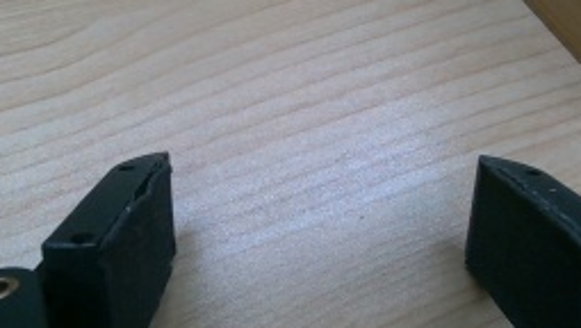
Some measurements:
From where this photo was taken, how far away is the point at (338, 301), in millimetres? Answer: 102 mm
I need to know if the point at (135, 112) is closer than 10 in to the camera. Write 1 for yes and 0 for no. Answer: 1
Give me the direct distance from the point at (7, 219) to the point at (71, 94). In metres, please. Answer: 0.036 m
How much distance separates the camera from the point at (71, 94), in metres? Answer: 0.126 m
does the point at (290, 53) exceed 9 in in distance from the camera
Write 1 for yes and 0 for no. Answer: 0
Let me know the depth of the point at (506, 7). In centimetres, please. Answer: 14.6 cm
